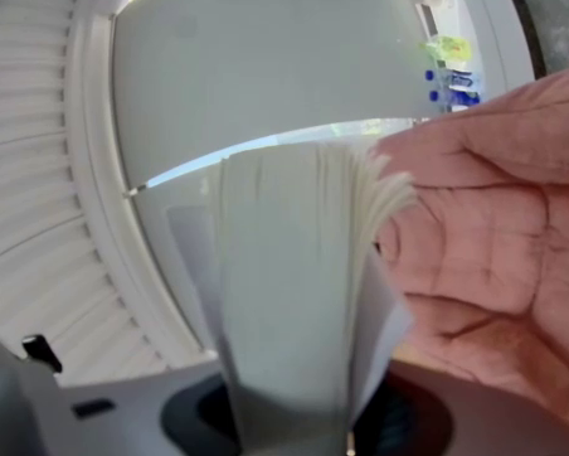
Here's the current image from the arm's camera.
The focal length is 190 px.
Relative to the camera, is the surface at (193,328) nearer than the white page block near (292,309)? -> No.
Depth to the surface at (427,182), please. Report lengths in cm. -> About 42.7 centimetres from the camera.
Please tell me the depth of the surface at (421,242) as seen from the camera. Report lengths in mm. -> Looks like 460 millimetres.
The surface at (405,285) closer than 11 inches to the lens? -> No.
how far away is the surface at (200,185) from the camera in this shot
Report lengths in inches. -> Its depth is about 42.2 inches.
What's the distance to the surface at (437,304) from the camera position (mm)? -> Estimated at 410 millimetres.
